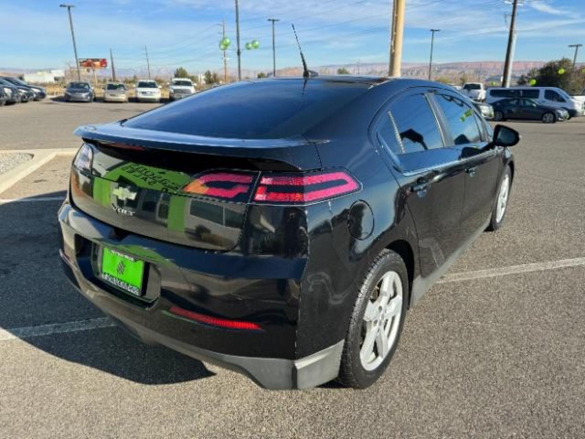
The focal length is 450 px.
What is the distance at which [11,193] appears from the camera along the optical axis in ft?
19.8

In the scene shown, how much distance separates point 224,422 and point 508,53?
38288 mm

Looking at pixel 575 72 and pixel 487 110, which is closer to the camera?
pixel 487 110

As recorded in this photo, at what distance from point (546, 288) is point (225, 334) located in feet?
9.26

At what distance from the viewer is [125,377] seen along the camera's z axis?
96.7 inches

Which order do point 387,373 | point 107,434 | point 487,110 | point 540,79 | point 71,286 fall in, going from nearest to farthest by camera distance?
point 107,434 → point 387,373 → point 71,286 → point 487,110 → point 540,79

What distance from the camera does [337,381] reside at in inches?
90.0

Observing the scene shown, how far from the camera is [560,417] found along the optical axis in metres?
2.18

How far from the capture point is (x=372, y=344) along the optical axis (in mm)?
2371

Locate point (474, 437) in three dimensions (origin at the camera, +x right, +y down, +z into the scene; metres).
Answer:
(0.83, 0.99, 2.07)

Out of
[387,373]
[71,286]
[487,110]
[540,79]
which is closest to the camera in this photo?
[387,373]

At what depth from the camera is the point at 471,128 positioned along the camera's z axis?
365 cm

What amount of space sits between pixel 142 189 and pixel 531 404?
216cm

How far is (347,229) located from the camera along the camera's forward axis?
1962mm

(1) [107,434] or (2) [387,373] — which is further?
(2) [387,373]

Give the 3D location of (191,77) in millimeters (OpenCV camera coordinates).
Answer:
(-17618, -24850, 79250)

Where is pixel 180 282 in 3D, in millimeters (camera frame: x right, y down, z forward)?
(-465, 263, 1889)

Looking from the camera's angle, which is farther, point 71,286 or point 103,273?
point 71,286

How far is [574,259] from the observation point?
13.5ft

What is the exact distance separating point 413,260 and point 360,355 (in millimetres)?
659

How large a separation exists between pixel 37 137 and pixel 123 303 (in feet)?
39.3

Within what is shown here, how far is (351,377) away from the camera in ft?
7.26

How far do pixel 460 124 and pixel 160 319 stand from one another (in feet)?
8.56
